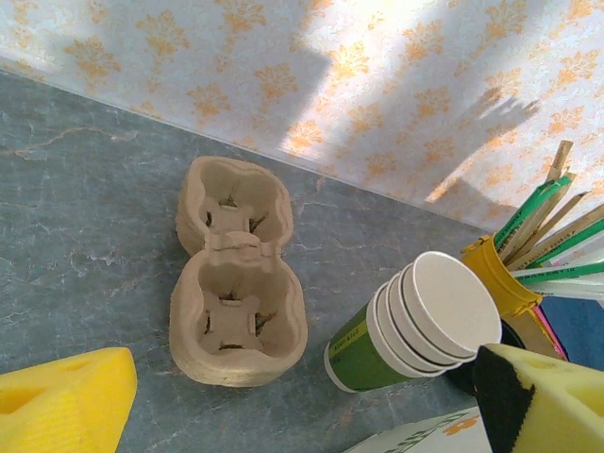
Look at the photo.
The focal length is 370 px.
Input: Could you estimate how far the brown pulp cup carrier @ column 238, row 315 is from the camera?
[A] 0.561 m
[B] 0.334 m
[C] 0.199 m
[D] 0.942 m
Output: B
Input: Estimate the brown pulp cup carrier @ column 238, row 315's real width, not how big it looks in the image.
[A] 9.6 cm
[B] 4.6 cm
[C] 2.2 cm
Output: A
